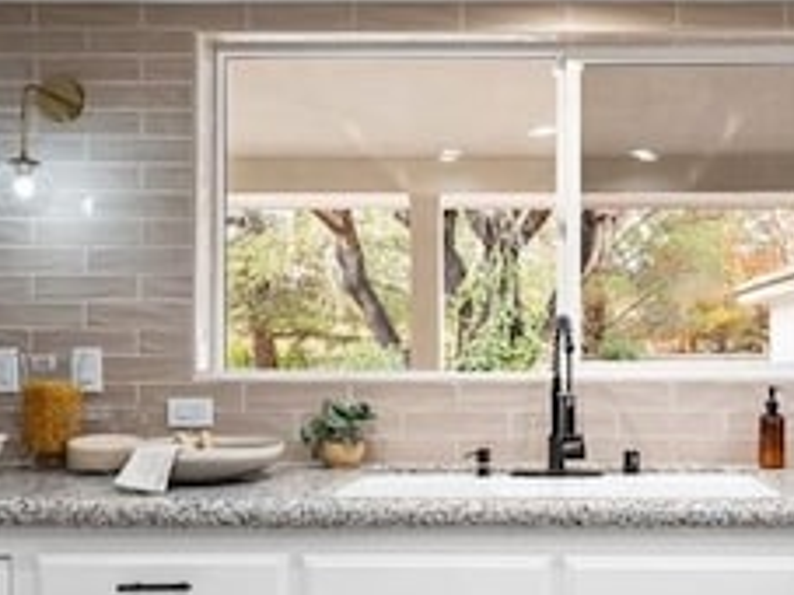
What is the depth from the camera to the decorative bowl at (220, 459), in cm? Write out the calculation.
Opposite edges: (174, 459), (282, 459)
True span across the view: about 24.1 cm
Span in the image = 282 - 174 = 108 px
Focal length: about 1190 px
Distance = focal length * true span / span in the image = 1190 * 24.1 / 108 = 265.5 cm
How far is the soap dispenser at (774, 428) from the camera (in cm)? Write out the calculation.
Opposite edges: (772, 385), (772, 470)
True span across the view: about 21.8 cm
Span in the image = 470 - 385 = 85 px
Distance = focal length * true span / span in the image = 1190 * 21.8 / 85 = 305.2 cm
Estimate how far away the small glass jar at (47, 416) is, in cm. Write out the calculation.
Opposite edges: (51, 376), (51, 467)
True span across the view: about 22.8 cm
Span in the image = 467 - 376 = 91 px
Distance = focal length * true span / span in the image = 1190 * 22.8 / 91 = 298.2 cm
